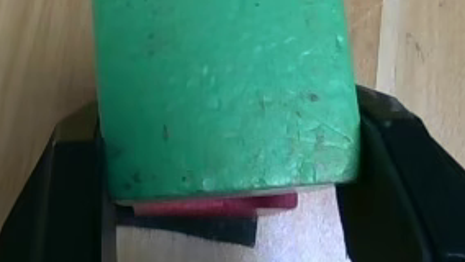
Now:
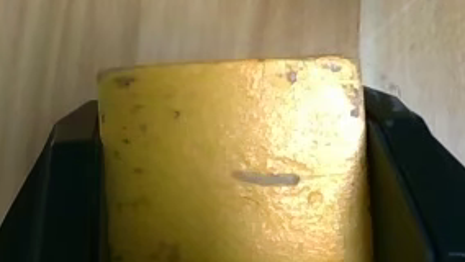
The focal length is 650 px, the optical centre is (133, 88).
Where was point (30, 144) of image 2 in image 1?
[5, 82]
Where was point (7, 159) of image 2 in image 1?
out of view
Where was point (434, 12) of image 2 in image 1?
out of view
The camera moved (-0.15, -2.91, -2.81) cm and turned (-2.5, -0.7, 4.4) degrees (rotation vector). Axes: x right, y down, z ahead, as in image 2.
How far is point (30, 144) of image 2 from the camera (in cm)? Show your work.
In image 1: (5, 82)
Lens distortion: small
Corrected for the turn = (5, 82) rotated by (2.5, 0.7, -4.4) degrees = (12, 63)
Disparity in y = 63 - 144 = -81 px
Pixels from centre = 63 - 88 = -25 px
Depth = (focal length * move down - pixels from centre * move ahead) / disparity = (650 * (-2.91) - (-25) * (-2.81)) / (-81) = (-1891.5 - 70.25) / (-81) = -1961.75 / (-81) = 24.2 cm
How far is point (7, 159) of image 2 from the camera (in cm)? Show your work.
In image 1: out of view, so can't triangulate
Depth ~ 24.1 cm
